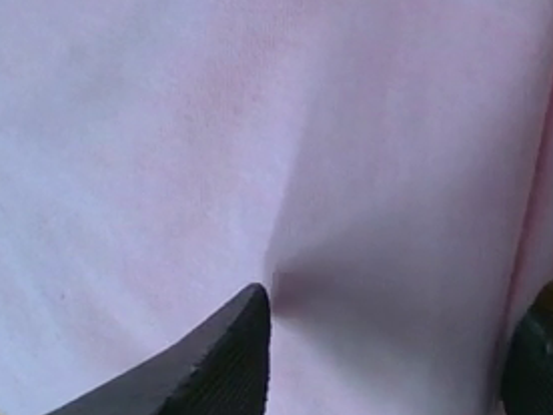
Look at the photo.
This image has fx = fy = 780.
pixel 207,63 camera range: 15 centimetres
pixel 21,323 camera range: 23 centimetres
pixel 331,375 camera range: 16 centimetres
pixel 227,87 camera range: 15 centimetres
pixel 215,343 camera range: 12 centimetres
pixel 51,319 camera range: 22 centimetres
